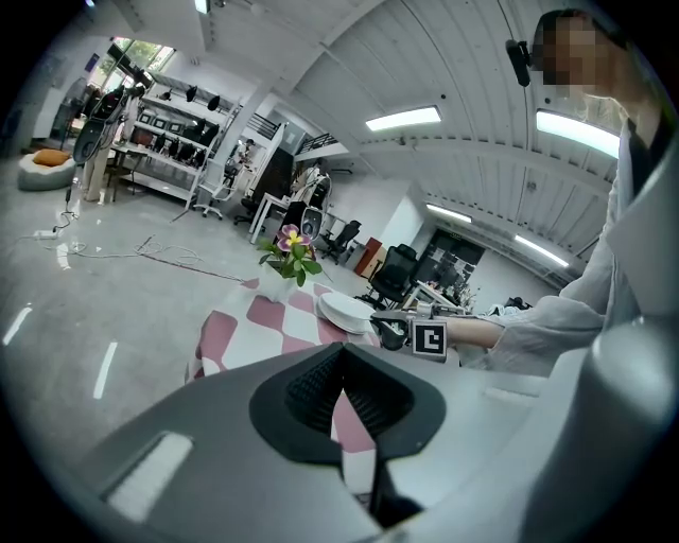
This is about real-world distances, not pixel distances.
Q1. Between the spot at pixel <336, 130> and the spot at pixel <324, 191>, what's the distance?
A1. 2.3 metres

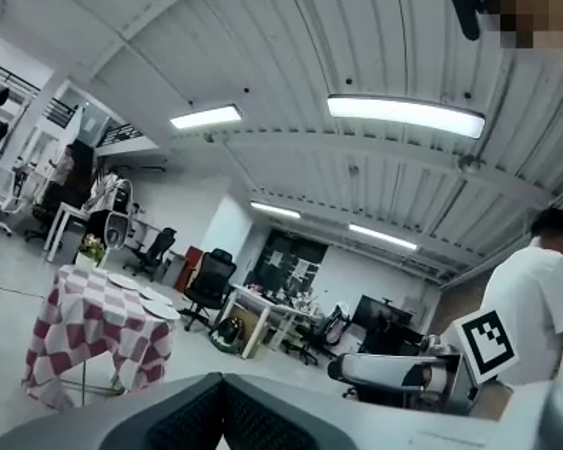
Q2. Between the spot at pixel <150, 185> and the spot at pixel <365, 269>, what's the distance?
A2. 6.1 metres

